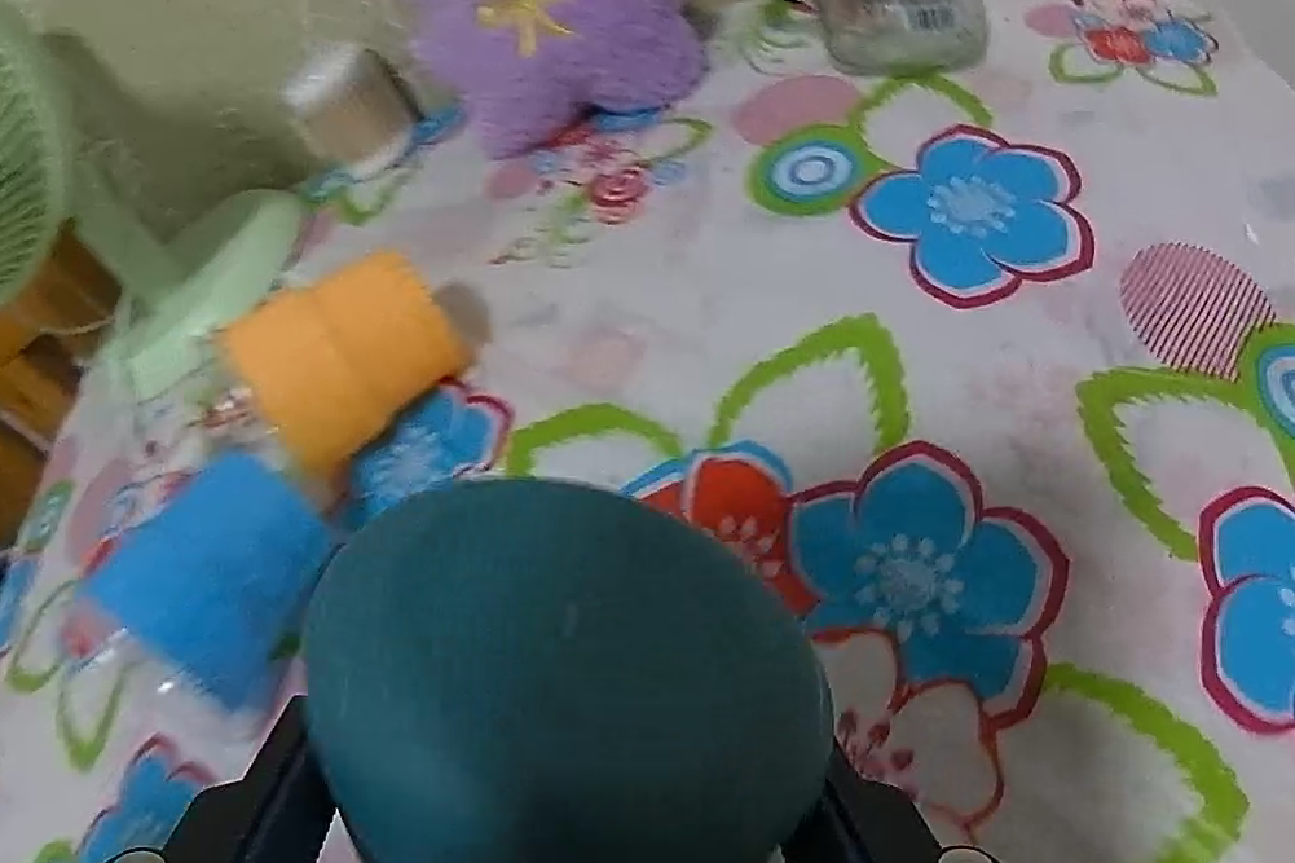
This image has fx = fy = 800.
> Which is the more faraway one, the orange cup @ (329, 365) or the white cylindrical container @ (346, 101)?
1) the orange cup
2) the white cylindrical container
2
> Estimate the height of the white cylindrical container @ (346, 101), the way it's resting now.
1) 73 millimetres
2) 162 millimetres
1
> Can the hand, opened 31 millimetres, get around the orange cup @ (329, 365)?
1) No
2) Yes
1
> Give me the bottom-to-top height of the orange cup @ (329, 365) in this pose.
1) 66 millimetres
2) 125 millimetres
1
